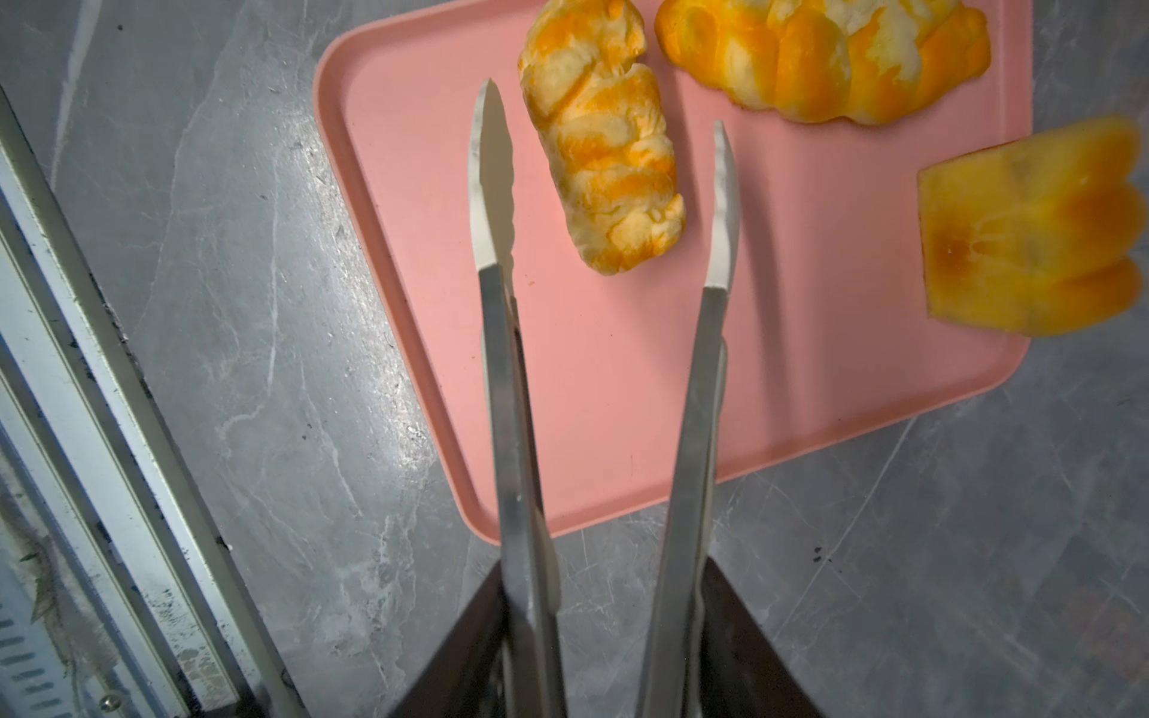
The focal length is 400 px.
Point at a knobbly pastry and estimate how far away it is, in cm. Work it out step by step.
Position in the image: (588, 91)
Endpoints: (543, 146), (664, 117)
Span in the image = √((664 − 543)² + (146 − 117)²) = 124 px
Real span ≈ 5.6 cm
Distance from the camera = focal length × real span / span in the image = 400 × 5.6 / 124 = 18.1 cm
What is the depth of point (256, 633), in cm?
25.2
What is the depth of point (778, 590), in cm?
29.6
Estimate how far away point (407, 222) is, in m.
0.21
